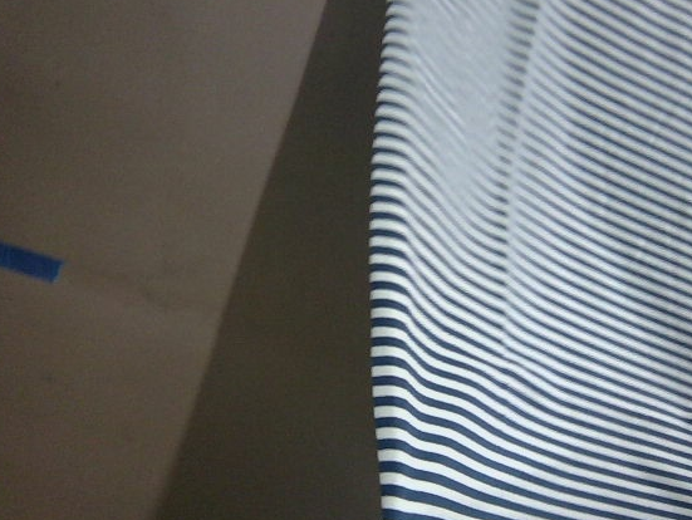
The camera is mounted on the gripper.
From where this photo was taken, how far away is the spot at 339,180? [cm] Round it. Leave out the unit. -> 28
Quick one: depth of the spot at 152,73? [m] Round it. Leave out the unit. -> 0.27
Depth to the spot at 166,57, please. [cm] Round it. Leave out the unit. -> 27
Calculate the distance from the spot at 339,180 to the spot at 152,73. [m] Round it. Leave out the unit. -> 0.10
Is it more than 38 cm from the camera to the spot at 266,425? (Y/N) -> N
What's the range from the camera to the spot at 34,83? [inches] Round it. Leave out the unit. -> 10
